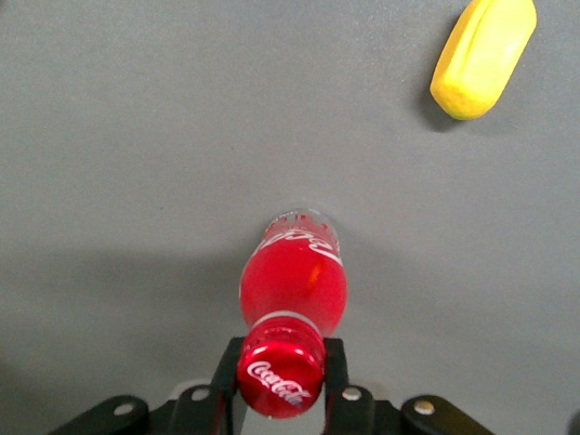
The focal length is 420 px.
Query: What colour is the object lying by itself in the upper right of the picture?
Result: Bright yellow
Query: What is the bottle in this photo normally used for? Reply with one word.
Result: Drinking
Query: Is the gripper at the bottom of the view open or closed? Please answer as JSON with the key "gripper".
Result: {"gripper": "open"}
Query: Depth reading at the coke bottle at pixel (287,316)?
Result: The distance between the lens and the coke bottle at pixel (287,316) is 14.0 centimetres.
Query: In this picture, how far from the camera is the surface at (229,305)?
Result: The camera is separated from the surface at (229,305) by 31.7 centimetres.
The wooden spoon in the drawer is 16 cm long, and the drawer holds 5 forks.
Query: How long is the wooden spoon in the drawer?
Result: The wooden spoon is 16 cm long.
